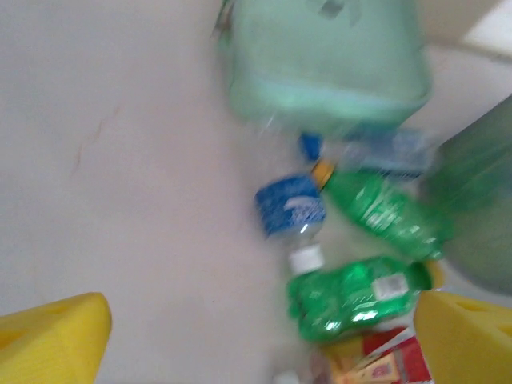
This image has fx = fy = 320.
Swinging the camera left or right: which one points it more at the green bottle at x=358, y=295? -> right
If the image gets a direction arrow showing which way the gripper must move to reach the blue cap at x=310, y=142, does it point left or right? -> right
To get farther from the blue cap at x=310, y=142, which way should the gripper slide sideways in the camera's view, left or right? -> left
